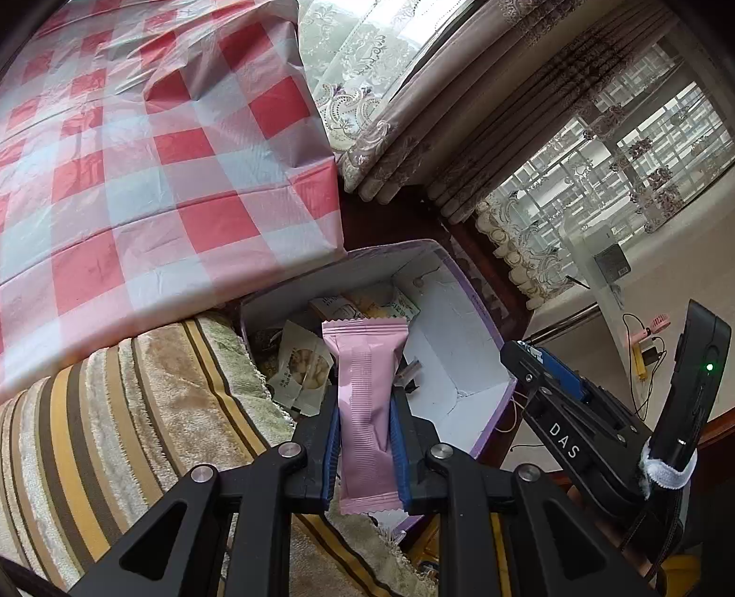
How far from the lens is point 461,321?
1.393ft

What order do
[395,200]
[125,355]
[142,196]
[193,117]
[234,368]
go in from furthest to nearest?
[395,200] → [193,117] → [142,196] → [234,368] → [125,355]

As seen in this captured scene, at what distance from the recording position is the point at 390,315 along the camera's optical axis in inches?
16.47

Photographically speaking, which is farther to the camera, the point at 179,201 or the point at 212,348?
the point at 179,201

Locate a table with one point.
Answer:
[132,159]

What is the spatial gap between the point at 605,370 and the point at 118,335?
4.953ft

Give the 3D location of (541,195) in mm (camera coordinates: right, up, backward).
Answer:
(979, 601, -1366)

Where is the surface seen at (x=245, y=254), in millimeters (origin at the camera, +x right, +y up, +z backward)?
(-90, 34, -201)

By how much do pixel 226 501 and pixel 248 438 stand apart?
5.9 cm

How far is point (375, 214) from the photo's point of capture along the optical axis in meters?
1.40

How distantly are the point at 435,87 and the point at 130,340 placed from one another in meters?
1.05

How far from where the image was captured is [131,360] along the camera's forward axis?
106mm

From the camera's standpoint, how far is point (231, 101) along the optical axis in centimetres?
24.2

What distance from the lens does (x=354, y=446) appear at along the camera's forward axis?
97 millimetres

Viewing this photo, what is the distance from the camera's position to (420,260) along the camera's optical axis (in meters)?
0.43

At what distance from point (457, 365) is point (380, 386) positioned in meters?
0.37

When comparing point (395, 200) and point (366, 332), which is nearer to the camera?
point (366, 332)

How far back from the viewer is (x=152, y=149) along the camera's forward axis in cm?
19.3
